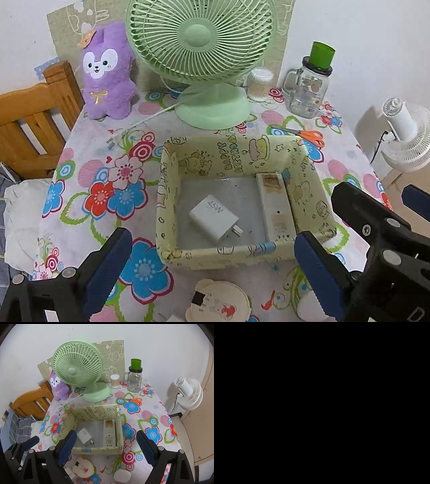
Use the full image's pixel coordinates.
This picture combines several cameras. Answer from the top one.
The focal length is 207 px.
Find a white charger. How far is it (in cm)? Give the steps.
Location: (215, 217)
Edge pixels: (205, 234), (228, 209)
Apparent size = √((228 − 205)² + (234 − 209)²) = 34 px
True size ≈ 4.6 cm
Depth = focal length × true size / apparent size = 207 × 4.6 / 34 = 28.0 cm
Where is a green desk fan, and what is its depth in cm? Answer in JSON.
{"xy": [201, 42], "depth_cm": 23.3}
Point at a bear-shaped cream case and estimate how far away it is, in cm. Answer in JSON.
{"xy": [219, 306], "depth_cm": 22.2}
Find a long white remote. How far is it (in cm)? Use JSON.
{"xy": [275, 206], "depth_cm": 29.3}
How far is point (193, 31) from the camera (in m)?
0.220
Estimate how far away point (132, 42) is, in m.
0.255
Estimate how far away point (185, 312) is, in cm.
21.9
